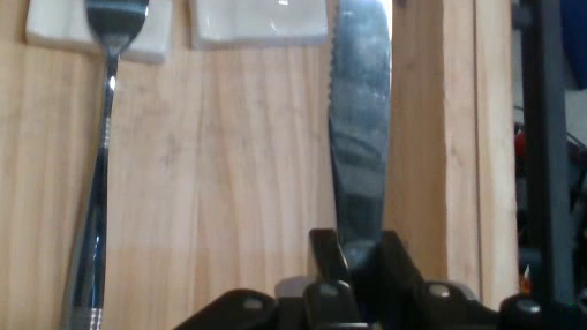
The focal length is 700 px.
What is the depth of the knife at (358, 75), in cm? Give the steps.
Real span: about 1.4 cm
Endpoints: (331, 75), (390, 77)
Span in pixels = sqrt((390 - 331)^2 + (77 - 75)^2) = 59 px
Depth = focal length * real span / span in pixels = 700 * 1.4 / 59 = 16.6 cm
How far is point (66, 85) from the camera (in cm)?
37.6
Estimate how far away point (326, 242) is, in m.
0.171
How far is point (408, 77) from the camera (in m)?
0.350
